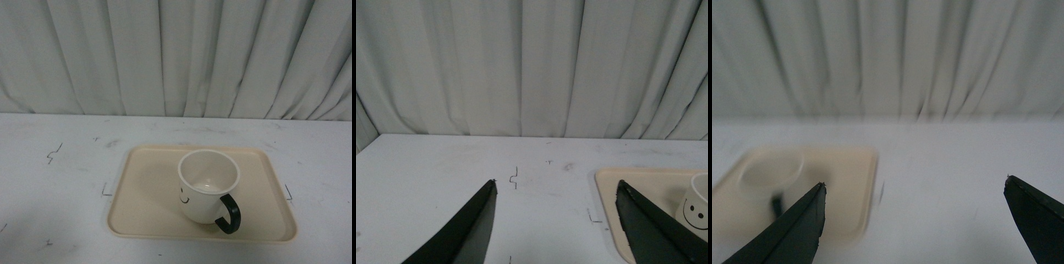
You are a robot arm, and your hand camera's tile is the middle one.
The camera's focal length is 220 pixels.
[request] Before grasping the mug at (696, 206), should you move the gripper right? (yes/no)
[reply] Yes.
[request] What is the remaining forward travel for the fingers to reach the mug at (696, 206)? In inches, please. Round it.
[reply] About 6 inches.
